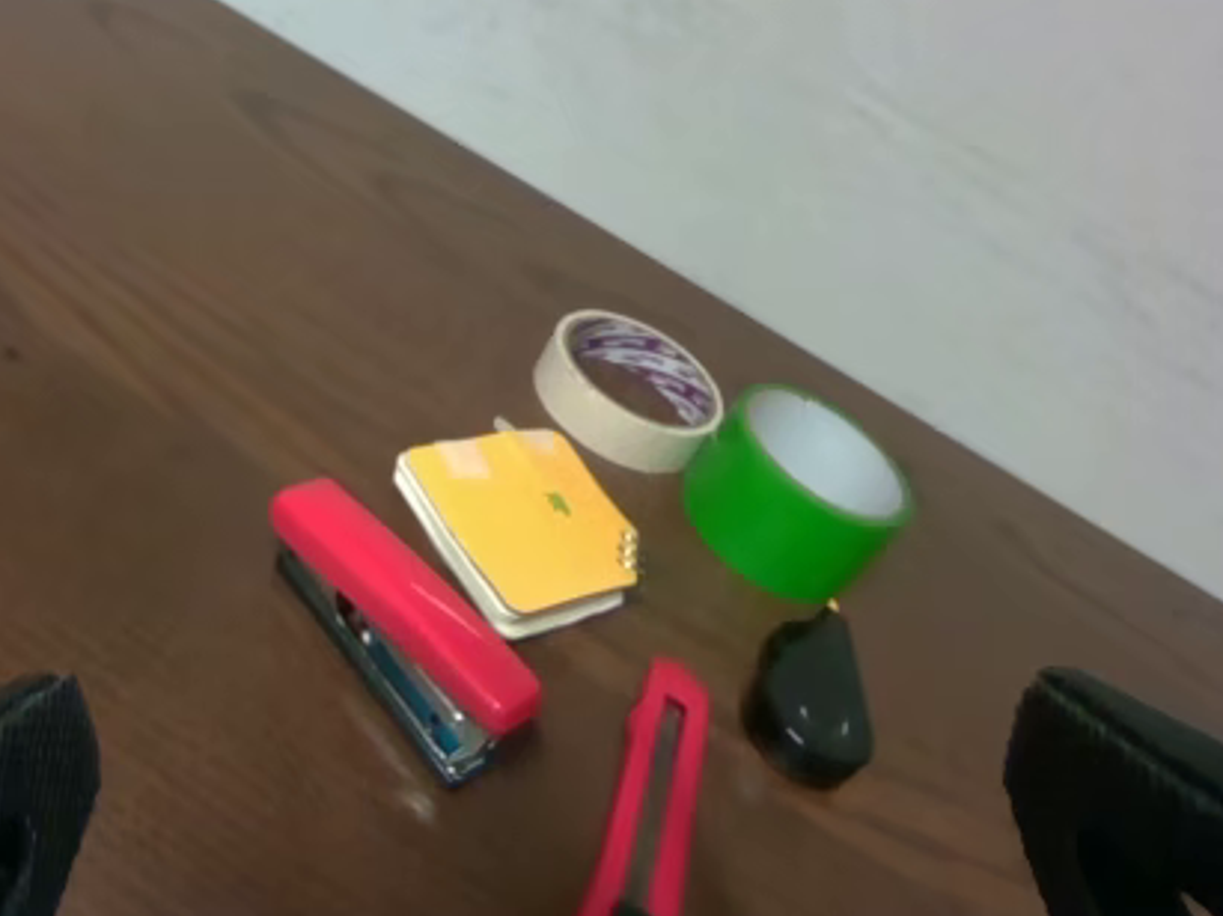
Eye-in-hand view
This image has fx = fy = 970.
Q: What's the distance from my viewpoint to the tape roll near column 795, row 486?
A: 0.384 m
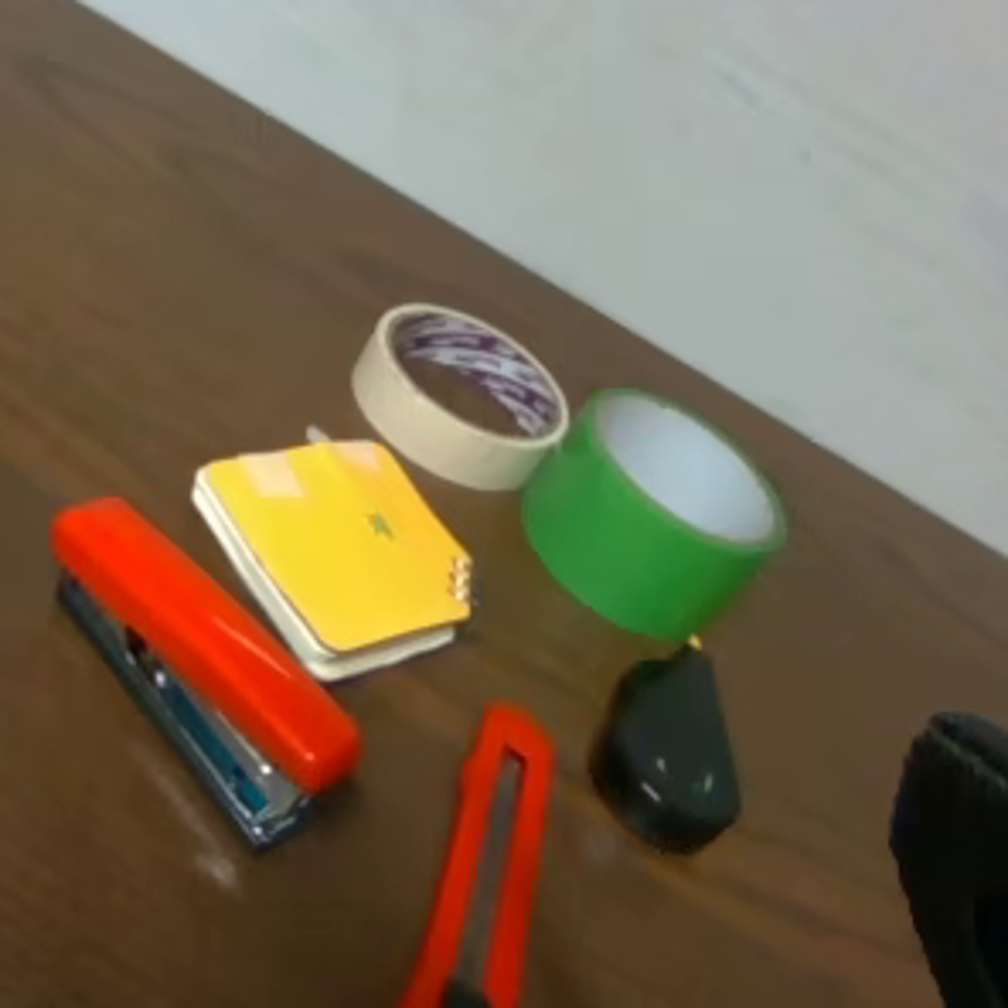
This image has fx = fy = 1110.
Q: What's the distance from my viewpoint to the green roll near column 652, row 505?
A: 0.384 m
